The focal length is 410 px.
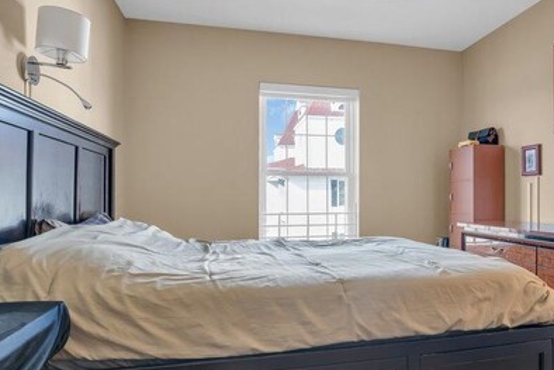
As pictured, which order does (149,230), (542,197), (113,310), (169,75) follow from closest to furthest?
1. (113,310)
2. (149,230)
3. (542,197)
4. (169,75)

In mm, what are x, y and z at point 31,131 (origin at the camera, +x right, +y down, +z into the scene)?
(-1044, -229, 1958)

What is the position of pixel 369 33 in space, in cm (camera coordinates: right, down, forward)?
(92, -149, 397)

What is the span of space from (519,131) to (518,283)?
7.94 ft

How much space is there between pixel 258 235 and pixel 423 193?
71.3 inches

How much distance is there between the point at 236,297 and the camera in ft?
4.66

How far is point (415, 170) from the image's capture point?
424 cm

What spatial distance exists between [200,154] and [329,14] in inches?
68.3

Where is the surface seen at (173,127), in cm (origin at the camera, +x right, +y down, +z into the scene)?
(-92, -53, 399)

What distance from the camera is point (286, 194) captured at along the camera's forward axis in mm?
4198

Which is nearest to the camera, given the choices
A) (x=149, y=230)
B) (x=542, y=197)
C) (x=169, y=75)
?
(x=149, y=230)

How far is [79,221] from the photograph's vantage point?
2.52 meters

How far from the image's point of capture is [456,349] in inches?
58.9

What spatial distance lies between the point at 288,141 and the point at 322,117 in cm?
43

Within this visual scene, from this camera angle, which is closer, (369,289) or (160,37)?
(369,289)

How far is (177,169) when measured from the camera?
13.1 feet

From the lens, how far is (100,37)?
3.29 meters

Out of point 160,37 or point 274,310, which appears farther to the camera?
point 160,37

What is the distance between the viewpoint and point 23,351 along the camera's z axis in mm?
988

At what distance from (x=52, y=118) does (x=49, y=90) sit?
1.33 ft

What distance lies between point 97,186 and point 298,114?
204 centimetres

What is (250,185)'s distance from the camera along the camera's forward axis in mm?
4054

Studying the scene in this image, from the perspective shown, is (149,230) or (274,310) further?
(149,230)
